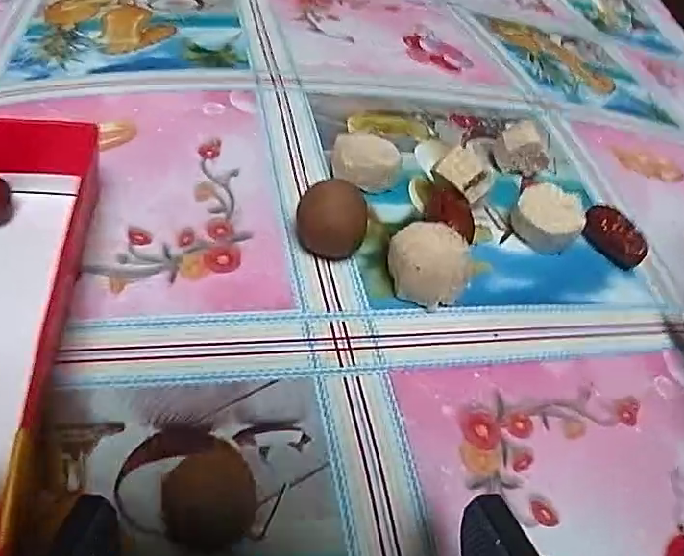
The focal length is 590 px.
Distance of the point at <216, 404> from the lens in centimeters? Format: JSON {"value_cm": 14.7}
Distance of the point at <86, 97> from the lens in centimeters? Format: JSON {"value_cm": 23.3}
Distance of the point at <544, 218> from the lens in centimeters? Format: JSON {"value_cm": 21.0}
